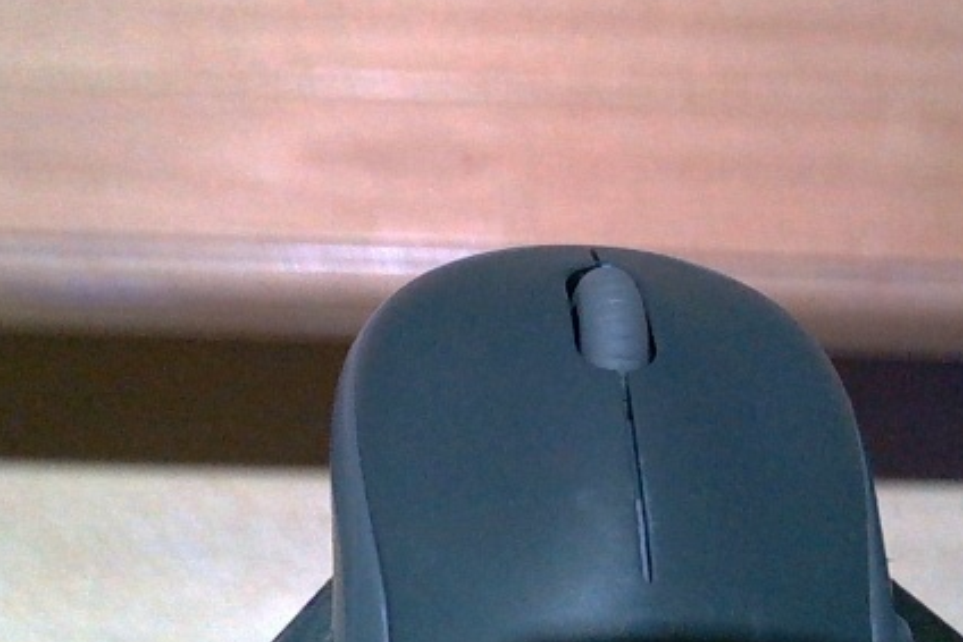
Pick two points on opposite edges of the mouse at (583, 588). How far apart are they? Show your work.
True span ~ 5.0 cm
Edges: (335, 588), (889, 588)
Span in the image = 889 - 335 = 554 px
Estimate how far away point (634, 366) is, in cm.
8.8
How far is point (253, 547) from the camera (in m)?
0.202
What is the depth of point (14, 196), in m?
0.148
